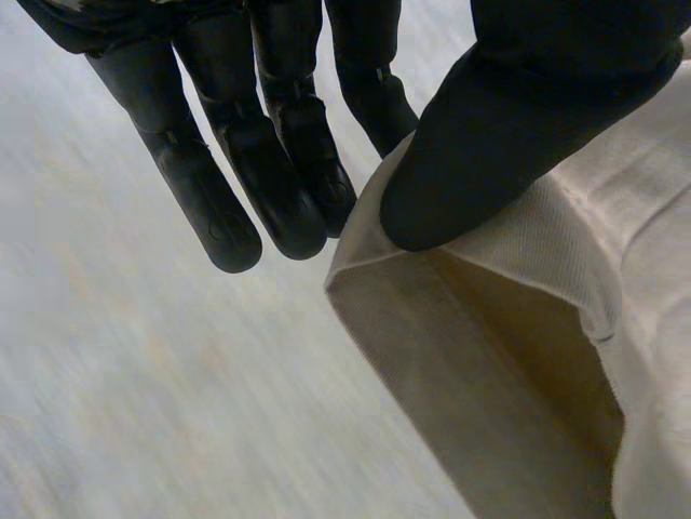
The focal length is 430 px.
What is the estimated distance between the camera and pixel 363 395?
1.693ft

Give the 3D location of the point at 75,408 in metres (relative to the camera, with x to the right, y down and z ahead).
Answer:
(-0.318, 0.170, 0.493)

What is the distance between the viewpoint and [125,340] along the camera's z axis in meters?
0.51

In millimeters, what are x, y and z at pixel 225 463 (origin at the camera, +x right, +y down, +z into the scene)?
(-141, 232, 489)

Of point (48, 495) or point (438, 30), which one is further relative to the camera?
point (438, 30)

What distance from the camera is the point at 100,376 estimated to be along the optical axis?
0.50 m

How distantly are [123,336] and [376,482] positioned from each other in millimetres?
350

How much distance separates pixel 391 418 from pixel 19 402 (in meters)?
0.44

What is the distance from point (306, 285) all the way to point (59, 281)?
0.31 meters

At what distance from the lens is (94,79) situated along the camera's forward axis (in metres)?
0.59

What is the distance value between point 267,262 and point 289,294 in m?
0.05

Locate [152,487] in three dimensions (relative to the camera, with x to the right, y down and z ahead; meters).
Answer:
(-0.221, 0.255, 0.478)

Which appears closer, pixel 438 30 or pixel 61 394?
pixel 61 394

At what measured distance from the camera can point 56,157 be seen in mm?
562

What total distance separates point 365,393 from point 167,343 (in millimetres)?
249

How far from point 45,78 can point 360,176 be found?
461 millimetres

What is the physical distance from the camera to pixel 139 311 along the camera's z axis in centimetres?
52.3

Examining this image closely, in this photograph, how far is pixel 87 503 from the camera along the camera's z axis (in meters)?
0.47

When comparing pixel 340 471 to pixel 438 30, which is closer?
pixel 340 471

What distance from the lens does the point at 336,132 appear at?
0.60 m

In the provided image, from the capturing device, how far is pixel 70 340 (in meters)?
0.51
